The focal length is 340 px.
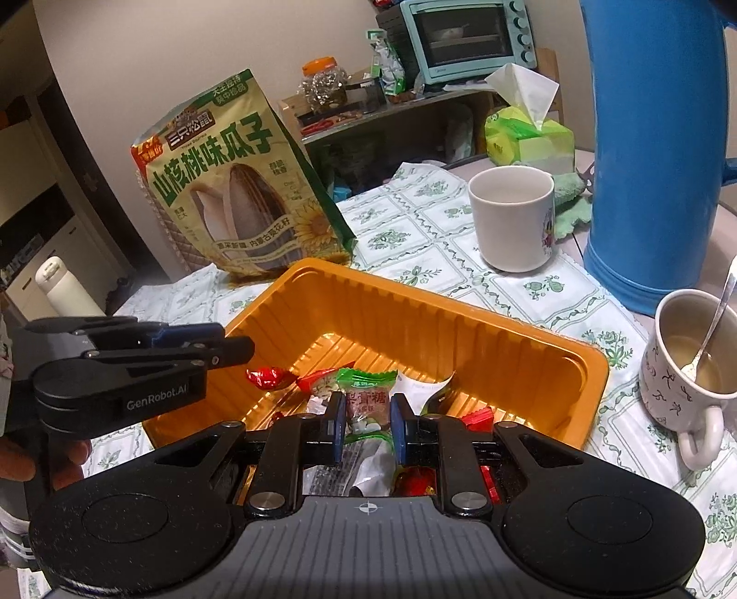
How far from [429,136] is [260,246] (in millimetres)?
1097

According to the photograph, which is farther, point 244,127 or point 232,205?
point 232,205

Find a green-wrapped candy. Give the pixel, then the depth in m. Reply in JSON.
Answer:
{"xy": [367, 396], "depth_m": 0.136}

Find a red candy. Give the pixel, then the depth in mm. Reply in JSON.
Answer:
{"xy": [268, 377], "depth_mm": 266}

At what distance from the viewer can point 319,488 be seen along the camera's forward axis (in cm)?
20.0

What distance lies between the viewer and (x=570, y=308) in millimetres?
268

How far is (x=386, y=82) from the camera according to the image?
0.95 metres

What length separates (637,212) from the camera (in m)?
0.20

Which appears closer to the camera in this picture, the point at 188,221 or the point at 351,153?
the point at 188,221

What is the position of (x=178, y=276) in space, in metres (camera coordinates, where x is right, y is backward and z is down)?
(-0.842, -1.363, -0.190)

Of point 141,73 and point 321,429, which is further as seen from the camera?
point 141,73

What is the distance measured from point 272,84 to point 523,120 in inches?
37.68

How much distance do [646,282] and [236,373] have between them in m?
0.37

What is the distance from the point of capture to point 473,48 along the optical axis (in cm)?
81.2

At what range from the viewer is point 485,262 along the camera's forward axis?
34.2 cm

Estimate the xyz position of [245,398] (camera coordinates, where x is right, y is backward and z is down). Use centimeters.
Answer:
(-11.0, -29.1, 7.1)

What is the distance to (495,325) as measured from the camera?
0.20 meters

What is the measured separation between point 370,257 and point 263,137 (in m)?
0.19

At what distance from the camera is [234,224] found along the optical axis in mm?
368

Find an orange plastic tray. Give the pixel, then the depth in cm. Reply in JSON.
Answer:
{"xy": [465, 317], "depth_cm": 21.5}
